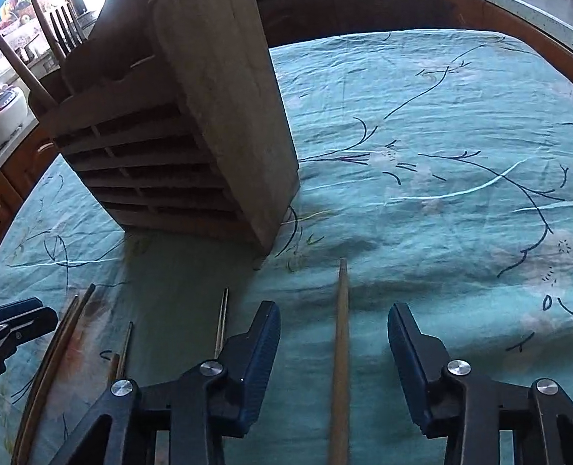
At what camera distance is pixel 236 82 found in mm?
122

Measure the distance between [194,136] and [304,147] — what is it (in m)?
0.121

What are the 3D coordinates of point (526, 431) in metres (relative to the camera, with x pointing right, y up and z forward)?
(0.059, -0.053, 0.049)

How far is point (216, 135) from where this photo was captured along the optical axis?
121 mm

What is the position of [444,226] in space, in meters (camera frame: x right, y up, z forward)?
(0.081, 0.003, 0.146)

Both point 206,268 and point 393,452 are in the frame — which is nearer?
point 393,452

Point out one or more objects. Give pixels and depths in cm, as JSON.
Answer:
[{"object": "wooden utensil holder", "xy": [184, 134], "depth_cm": 11.8}, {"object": "pale wooden chopstick", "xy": [340, 361], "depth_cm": 12.2}]

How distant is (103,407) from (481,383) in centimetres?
10.0

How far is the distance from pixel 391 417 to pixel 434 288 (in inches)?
2.42

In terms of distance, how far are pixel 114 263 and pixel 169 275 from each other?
2.40 inches

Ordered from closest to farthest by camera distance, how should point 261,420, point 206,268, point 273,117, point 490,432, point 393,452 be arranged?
point 490,432
point 393,452
point 261,420
point 273,117
point 206,268

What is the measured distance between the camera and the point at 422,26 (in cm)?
84.0

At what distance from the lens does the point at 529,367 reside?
0.295 ft

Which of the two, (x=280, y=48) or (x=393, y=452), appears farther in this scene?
(x=280, y=48)

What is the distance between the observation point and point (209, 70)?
4.20 inches

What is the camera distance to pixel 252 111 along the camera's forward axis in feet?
0.450

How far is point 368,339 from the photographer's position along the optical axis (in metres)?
0.124

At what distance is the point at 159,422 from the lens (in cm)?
6.8
